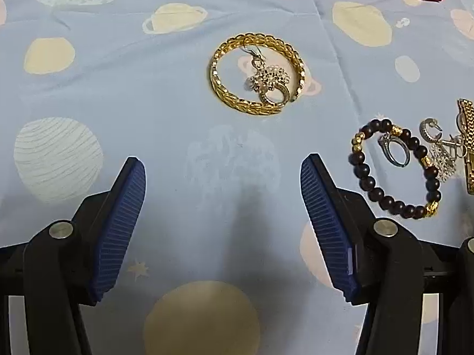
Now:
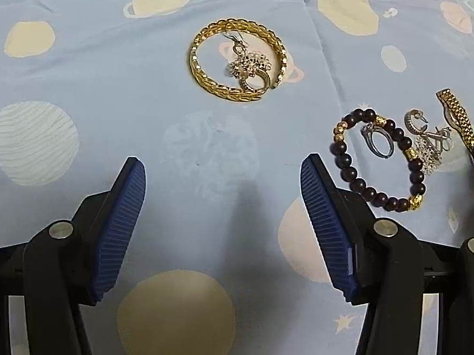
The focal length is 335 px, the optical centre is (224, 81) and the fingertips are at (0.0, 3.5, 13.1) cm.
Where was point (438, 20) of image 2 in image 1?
[449, 28]
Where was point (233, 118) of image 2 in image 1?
[253, 131]
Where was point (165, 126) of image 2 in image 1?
[187, 142]
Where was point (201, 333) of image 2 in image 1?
[225, 342]
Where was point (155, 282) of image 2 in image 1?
[181, 293]
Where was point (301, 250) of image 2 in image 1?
[316, 259]
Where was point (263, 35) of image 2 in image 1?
[281, 49]
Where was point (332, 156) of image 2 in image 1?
[350, 166]
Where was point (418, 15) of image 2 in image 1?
[429, 24]
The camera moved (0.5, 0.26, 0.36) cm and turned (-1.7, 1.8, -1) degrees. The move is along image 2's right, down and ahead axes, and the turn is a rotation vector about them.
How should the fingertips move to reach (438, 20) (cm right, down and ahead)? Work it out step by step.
In image 1: (449, 28)
Lens distortion: too large to triangulate
Estimated depth ~ 27.2 cm
Right of the camera ~ 20.7 cm
Down from the camera ~ -5.9 cm
From the fingertips = (right, down, depth) - fingertips = (20.7, -5.9, 27.2) - (0.0, 3.5, 13.1) = (20.7, -9.4, 14.1) cm
Would closing now pinch that exact spot? no
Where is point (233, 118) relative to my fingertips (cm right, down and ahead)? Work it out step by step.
In image 1: (253, 131)
Lens distortion: small
With the camera's turn undone = (253, 131) rotated by (1.7, -1.8, 1) degrees = (242, 121)
Shift in x = 242 - 233 = 9 px, too small to triangulate
Estimated depth ~ 17.9 cm
Right of the camera = (x - centre x) * depth / focal length = (233 - 224) * 17.9 / 335 = 0.5 cm
Down from the camera = (y - centre y) * depth / focal length = (118 - 81) * 17.9 / 335 = 2.0 cm
From the fingertips = (right, down, depth) - fingertips = (0.5, 2.0, 17.9) - (0.0, 3.5, 13.1) = (0.5, -1.5, 4.8) cm
Would closing now pinch that exact spot? no
